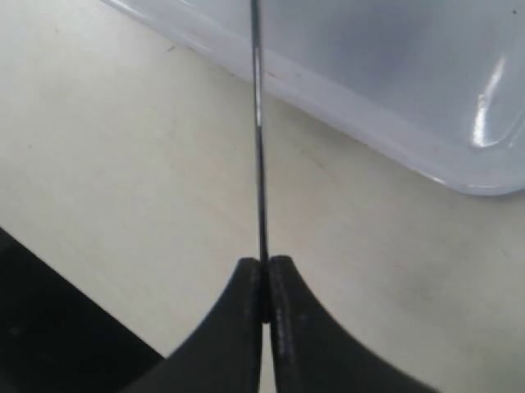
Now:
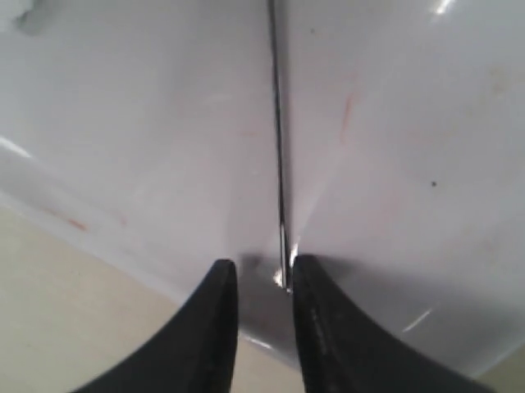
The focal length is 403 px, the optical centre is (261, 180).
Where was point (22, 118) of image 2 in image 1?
[234, 31]
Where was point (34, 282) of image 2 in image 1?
[200, 157]
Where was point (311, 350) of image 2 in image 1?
on the gripper
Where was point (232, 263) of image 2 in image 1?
on the gripper
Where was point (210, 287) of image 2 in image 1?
on the gripper
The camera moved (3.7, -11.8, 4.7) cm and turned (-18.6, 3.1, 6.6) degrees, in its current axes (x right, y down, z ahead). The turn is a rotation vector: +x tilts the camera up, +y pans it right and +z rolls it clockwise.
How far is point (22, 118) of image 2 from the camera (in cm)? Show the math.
In image 1: (234, 31)
Lens distortion: small
With the camera's turn undone = (234, 31) rotated by (18.6, -3.1, -6.6) degrees = (175, -140)
Disparity in y = -140 - 118 = -258 px
Pixels from centre = -140 - 180 = -320 px
Depth = (focal length * move down - pixels from centre * move ahead) / disparity = (403 * (-11.8) - (-320) * 4.7) / (-258) = (-4755.4 - (-1504)) / (-258) = -3251.4 / (-258) = 12.6 cm
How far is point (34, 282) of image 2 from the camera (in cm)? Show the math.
In image 1: (200, 157)
Lens distortion: small
With the camera's turn undone = (200, 157) rotated by (18.6, -3.1, -6.6) degrees = (162, 27)
Disparity in y = 27 - 282 = -255 px
Pixels from centre = 27 - 180 = -153 px
Depth = (focal length * move down - pixels from centre * move ahead) / disparity = (403 * (-11.8) - (-153) * 4.7) / (-255) = (-4755.4 - (-719.1)) / (-255) = -4036.3 / (-255) = 15.8 cm
